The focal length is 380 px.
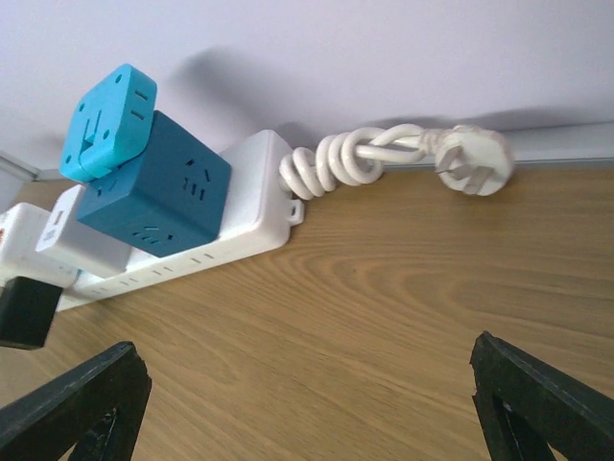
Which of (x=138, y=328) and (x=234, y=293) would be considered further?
(x=138, y=328)

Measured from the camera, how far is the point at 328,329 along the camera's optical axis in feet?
0.625

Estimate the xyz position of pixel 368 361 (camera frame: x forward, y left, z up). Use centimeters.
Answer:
(17.1, -2.7, -5.9)

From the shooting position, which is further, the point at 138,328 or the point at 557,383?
the point at 138,328

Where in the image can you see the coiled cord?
(350, 158)

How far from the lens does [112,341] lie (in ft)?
0.975

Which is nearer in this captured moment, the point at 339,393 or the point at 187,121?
the point at 339,393

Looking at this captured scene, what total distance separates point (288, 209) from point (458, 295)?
0.111 meters

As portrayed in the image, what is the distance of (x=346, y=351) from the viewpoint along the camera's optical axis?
0.179m

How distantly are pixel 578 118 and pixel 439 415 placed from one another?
0.141 metres

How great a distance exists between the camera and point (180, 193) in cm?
20.7

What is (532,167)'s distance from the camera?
0.555ft

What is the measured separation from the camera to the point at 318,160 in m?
0.206

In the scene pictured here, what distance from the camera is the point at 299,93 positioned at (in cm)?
21.9

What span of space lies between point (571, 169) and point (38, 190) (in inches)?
29.28

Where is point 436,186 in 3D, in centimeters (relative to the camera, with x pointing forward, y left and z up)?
(19.2, -6.5, 2.3)

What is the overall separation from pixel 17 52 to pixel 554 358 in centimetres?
40.1

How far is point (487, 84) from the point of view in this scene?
6.50 inches
